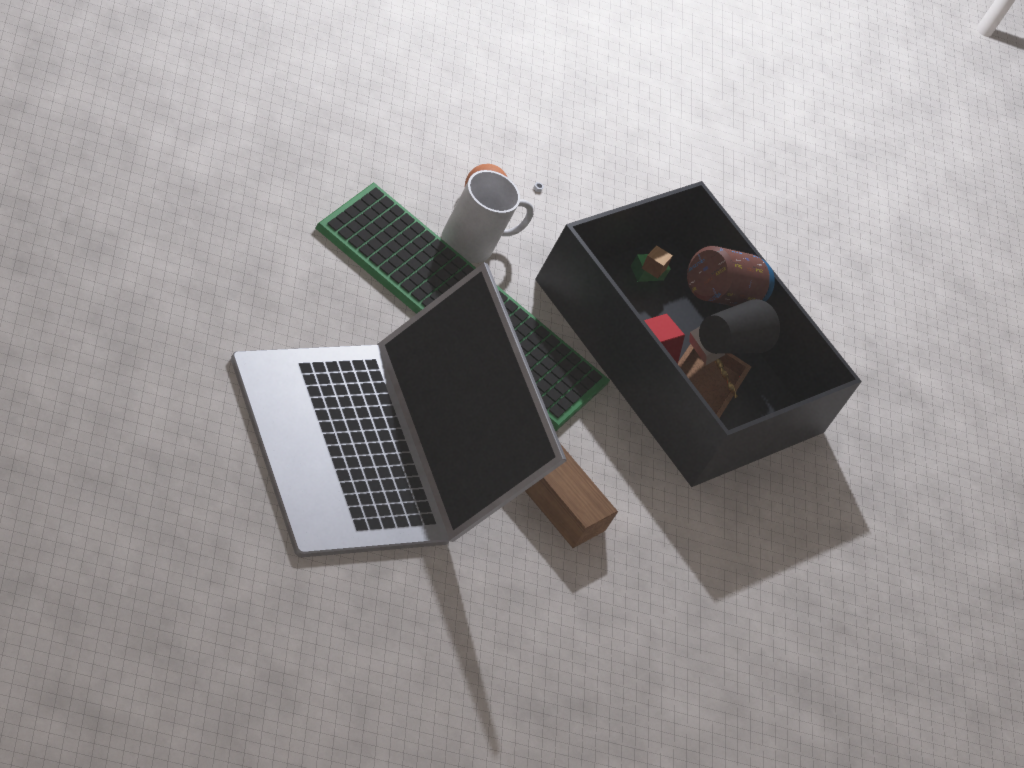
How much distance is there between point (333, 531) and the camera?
3.332 meters

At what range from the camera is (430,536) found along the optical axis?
11.095 feet

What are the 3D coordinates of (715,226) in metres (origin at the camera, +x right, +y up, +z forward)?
(0.290, 0.224, 3.809)

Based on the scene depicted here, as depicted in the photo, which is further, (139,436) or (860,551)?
(860,551)

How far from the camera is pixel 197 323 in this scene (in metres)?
3.476

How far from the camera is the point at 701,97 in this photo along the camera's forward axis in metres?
4.115

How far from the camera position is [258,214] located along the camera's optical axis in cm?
363.3

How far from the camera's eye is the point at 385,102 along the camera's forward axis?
12.654ft

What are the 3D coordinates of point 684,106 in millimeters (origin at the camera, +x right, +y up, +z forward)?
(263, 424, 4088)

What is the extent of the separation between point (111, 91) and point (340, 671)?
37.00 inches

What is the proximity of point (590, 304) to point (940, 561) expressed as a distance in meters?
0.599

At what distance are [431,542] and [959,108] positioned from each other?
141.4cm

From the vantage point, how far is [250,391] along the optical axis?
11.226 feet

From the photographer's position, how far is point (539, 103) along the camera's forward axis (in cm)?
397.4

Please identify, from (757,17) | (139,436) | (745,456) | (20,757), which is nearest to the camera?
(20,757)

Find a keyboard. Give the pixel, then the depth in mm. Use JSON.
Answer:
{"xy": [437, 269], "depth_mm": 3666}

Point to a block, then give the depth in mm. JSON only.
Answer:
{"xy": [572, 502], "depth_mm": 3455}

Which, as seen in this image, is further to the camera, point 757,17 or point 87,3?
point 757,17

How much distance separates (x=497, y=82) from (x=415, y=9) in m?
0.170
